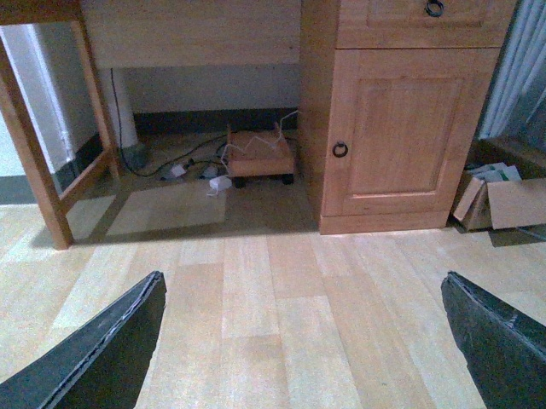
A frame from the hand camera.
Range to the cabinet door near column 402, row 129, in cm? 90.6 cm
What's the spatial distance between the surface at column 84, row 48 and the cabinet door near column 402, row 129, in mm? 1026 mm
